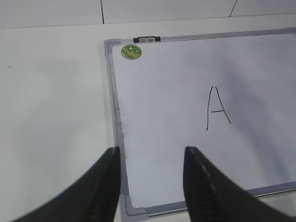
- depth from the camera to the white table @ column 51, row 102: 19.6 in
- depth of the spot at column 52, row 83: 20.6 in
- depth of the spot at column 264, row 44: 24.8 in
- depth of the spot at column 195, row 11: 25.7 in
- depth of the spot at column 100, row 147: 17.9 in
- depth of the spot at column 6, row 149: 17.3 in
